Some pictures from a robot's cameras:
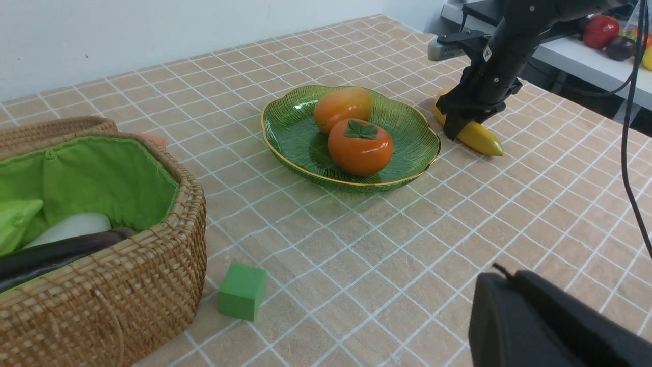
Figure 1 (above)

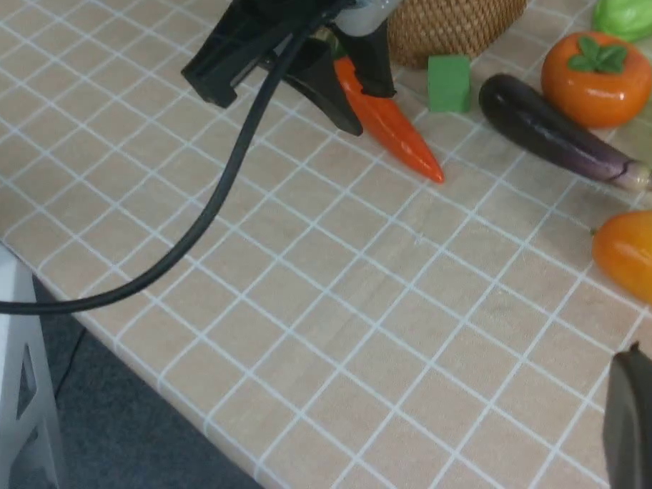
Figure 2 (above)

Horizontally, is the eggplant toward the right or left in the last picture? Right
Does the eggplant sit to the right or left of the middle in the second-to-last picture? Left
